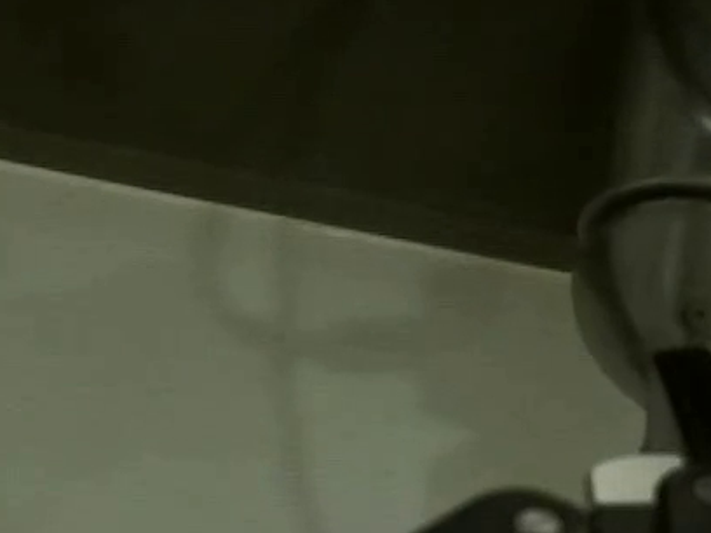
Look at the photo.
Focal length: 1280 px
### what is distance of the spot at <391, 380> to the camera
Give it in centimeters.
The depth is 35.5 centimeters.

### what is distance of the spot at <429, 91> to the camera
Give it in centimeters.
The depth is 37.5 centimeters.

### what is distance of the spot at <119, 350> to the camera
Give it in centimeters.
The depth is 35.9 centimeters.

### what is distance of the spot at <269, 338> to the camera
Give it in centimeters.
The depth is 36.0 centimeters.

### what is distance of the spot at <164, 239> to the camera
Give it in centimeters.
The depth is 37.2 centimeters.

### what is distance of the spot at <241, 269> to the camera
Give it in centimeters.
The depth is 36.8 centimeters.

